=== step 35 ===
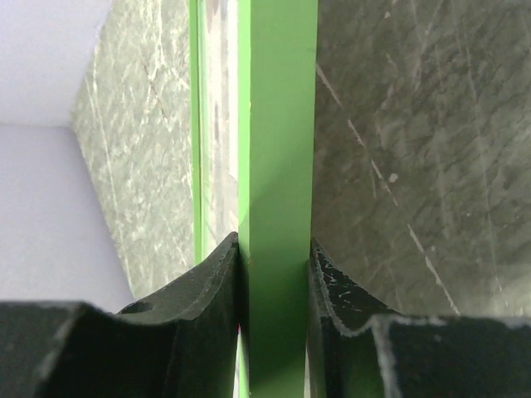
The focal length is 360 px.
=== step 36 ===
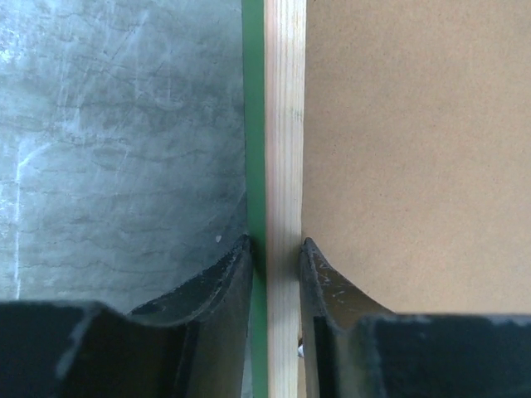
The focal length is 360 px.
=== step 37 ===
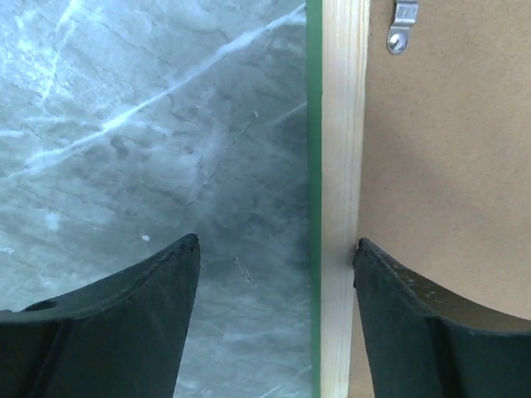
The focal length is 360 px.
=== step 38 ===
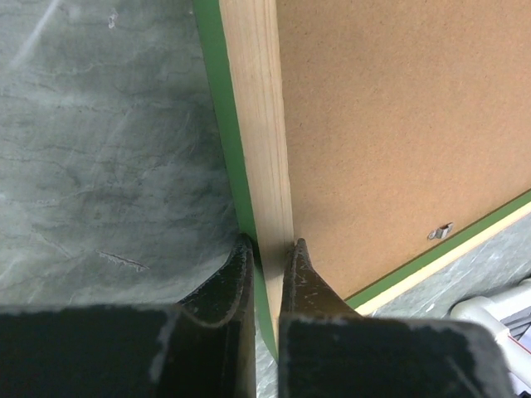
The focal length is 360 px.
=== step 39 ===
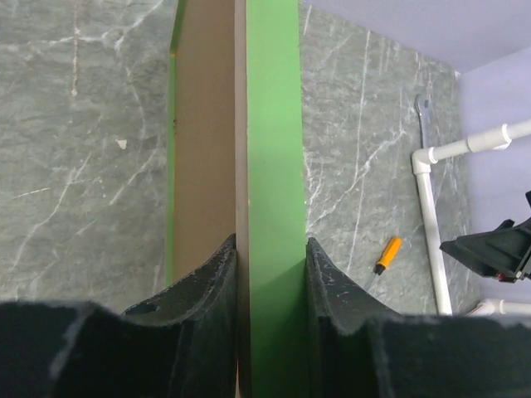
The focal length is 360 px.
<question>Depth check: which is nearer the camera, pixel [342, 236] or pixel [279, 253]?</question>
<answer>pixel [279, 253]</answer>
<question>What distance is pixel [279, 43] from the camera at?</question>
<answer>128 millimetres</answer>
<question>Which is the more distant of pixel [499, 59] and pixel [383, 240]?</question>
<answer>pixel [499, 59]</answer>
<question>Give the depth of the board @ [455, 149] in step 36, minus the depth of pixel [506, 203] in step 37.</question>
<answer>28 millimetres</answer>
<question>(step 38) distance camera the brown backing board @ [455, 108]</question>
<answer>167 millimetres</answer>
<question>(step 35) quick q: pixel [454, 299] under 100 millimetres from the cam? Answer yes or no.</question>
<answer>no</answer>
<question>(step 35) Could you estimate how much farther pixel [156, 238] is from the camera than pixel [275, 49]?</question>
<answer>435 millimetres</answer>
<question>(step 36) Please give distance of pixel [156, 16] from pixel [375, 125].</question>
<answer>95 millimetres</answer>
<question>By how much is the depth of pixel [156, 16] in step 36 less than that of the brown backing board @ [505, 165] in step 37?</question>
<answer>26 millimetres</answer>
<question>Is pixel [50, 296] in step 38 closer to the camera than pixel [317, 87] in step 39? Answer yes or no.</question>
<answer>yes</answer>
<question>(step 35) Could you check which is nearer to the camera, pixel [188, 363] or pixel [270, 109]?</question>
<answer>pixel [188, 363]</answer>
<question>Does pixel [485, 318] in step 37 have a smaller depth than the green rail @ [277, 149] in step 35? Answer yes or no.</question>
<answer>yes</answer>
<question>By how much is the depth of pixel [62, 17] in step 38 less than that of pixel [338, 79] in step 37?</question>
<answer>31 millimetres</answer>
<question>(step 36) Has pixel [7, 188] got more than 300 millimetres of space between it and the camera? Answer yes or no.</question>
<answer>no</answer>
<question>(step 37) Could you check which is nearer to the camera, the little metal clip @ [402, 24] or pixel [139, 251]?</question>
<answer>the little metal clip @ [402, 24]</answer>
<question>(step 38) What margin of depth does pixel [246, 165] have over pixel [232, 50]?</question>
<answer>21 millimetres</answer>
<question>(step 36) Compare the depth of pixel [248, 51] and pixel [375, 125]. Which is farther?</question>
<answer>pixel [375, 125]</answer>
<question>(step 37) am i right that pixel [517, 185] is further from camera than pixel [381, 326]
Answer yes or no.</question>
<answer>yes</answer>
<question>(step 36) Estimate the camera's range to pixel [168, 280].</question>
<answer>144 millimetres</answer>
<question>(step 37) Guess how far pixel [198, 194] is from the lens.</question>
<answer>145 millimetres</answer>
